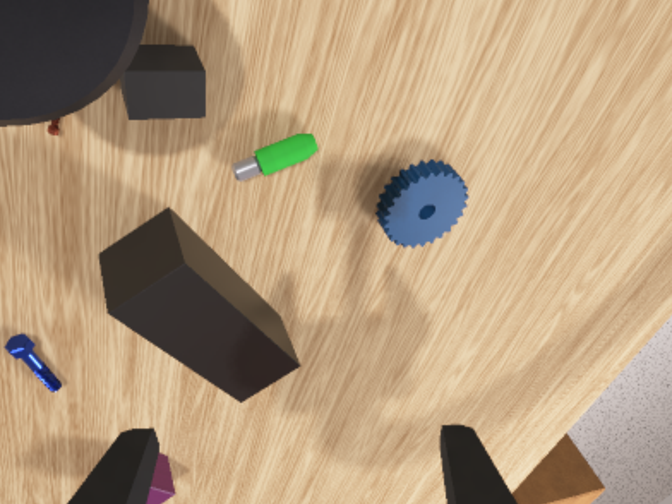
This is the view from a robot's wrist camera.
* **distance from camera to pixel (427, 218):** 376 mm
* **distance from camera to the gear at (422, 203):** 366 mm
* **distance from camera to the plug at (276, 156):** 311 mm
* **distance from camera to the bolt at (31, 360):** 343 mm
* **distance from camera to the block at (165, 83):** 255 mm
